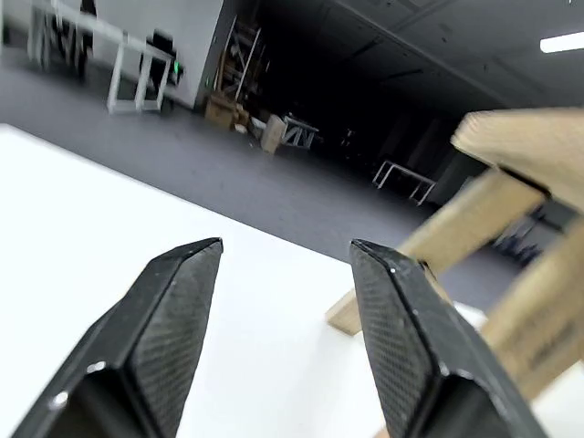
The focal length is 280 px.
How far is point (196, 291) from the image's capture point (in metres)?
0.079

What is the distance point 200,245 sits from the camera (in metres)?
0.087

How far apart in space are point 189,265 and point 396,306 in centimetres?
5.4

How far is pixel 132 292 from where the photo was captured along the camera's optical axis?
63mm

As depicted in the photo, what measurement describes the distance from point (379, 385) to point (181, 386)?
50 millimetres

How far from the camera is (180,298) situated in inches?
2.69

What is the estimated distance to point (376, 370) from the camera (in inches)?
2.87

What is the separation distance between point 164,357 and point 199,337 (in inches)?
0.86

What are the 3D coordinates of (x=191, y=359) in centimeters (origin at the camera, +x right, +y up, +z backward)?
(-2.7, -3.4, -7.4)

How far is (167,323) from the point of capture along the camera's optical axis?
0.062 metres

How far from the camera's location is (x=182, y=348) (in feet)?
0.226

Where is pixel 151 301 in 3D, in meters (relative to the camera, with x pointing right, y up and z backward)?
(-0.030, -0.015, -0.060)

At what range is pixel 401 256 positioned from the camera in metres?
0.074

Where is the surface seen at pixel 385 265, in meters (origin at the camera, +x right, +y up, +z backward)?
(0.024, -0.008, -0.071)

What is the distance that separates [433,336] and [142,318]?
5.9cm

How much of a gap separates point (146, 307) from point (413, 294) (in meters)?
0.059

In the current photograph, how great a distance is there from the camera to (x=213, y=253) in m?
0.094
